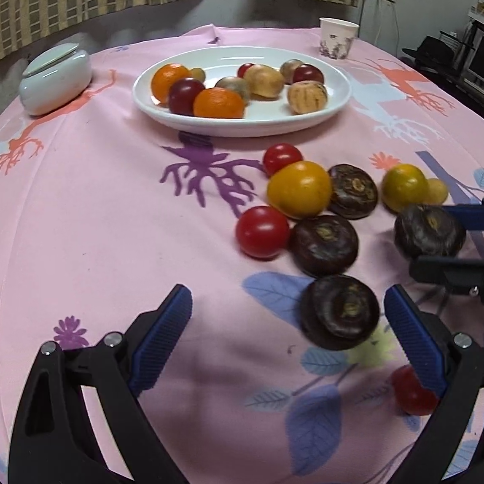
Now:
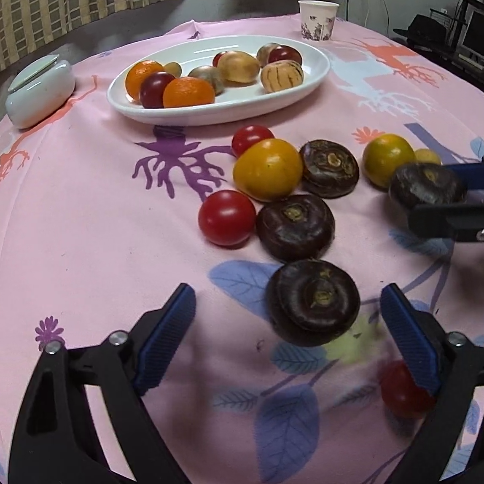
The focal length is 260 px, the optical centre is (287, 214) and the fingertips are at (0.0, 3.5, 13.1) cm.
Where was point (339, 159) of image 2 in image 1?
[362, 184]
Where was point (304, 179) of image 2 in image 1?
[331, 201]
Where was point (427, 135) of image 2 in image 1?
[436, 164]
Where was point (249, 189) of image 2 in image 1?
[282, 206]
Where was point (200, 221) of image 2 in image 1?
[237, 233]
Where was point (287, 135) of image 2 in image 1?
[313, 156]
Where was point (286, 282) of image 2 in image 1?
[321, 294]
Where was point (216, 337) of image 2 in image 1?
[249, 342]
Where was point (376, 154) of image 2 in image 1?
[395, 183]
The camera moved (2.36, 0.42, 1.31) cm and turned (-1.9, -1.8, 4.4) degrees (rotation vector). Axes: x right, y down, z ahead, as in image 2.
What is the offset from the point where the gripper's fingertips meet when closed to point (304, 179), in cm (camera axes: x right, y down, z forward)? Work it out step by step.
Same point in image 1: (331, 201)
Lens distortion: small
Corrected for the turn = (331, 201) rotated by (1.9, 1.8, -4.4) degrees = (338, 189)
Parallax in x = 338 − 304 = 34 px
Pixels from centre = 338 − 287 = 51 px
Depth = (focal length × move right − pixels from centre × move ahead) ÷ parallax = (260 × 2.36 − 51 × 1.31) ÷ 34 = (613.6 − 66.81) ÷ 34 = 546.79 ÷ 34 = 16.1 cm
Right of the camera = (x − centre x) × depth ÷ focal length = (304 − 287) × 16.1 ÷ 260 = 1.1 cm
Down from the camera = (y − centre y) × depth ÷ focal length = (179 − 214) × 16.1 ÷ 260 = -2.2 cm
From the fingertips = (right, down, depth) − fingertips = (1.1, -2.2, 16.1) − (0.0, 3.5, 13.1) = (1.1, -5.7, 3.0) cm
Is that point where the fingertips would close? no
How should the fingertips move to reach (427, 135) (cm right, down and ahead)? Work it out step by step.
Same point in image 1: (436, 164)
Lens distortion: too large to triangulate
Estimated depth ≈ 22.9 cm
Right of the camera ≈ 14.3 cm
Down from the camera ≈ -8.0 cm
From the fingertips = (right, down, depth) − fingertips = (14.3, -8.0, 22.9) − (0.0, 3.5, 13.1) = (14.3, -11.5, 9.8) cm
Is that point where the fingertips would close? no
